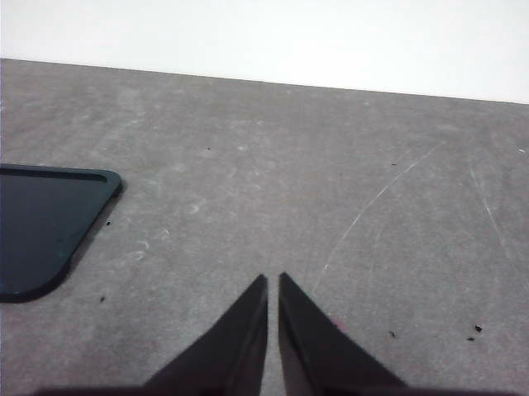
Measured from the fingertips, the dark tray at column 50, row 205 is 28.5 centimeters away.
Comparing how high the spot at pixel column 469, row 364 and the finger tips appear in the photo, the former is lower.
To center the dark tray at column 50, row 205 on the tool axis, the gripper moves 19.4 centimeters left and 5.4 centimeters down.
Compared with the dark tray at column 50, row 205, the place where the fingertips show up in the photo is lower.
